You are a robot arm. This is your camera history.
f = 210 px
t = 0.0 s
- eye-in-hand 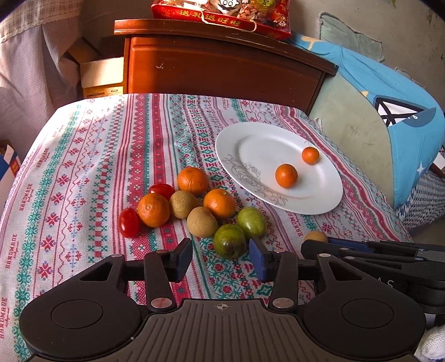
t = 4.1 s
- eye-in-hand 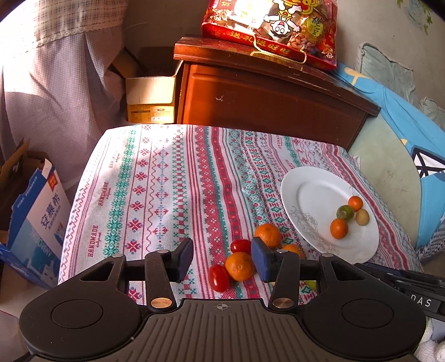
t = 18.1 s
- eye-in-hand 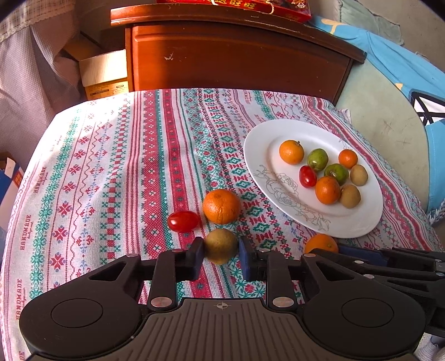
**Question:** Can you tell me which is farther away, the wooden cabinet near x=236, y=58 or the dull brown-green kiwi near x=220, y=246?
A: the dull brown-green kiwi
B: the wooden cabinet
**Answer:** B

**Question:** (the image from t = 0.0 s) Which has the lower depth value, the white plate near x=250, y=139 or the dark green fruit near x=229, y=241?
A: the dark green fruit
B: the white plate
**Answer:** A

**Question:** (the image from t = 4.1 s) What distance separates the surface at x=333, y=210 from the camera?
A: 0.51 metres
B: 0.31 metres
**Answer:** B

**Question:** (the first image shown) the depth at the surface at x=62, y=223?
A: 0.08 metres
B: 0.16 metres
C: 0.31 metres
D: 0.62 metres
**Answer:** B

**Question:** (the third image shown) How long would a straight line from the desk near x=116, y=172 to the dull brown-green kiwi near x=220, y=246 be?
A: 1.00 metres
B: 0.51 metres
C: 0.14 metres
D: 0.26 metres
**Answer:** C

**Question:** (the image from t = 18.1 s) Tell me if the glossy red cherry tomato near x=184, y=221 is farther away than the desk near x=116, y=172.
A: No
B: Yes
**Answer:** A

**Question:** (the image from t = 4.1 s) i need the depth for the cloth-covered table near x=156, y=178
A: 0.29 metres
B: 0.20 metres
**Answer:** A

